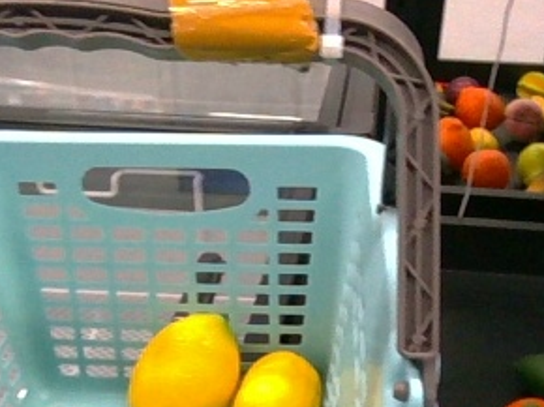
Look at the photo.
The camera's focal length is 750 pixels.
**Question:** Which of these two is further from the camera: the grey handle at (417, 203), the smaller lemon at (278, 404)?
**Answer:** The smaller lemon.

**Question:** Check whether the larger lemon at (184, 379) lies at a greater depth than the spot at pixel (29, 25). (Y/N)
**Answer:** Y.

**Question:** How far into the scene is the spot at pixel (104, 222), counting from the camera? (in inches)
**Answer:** 19.3 inches.

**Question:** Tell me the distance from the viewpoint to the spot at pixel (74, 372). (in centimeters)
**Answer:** 52.7 centimeters.

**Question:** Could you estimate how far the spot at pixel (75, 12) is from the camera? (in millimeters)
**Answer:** 257 millimeters.

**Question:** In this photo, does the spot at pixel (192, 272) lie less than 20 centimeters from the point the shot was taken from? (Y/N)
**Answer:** N.

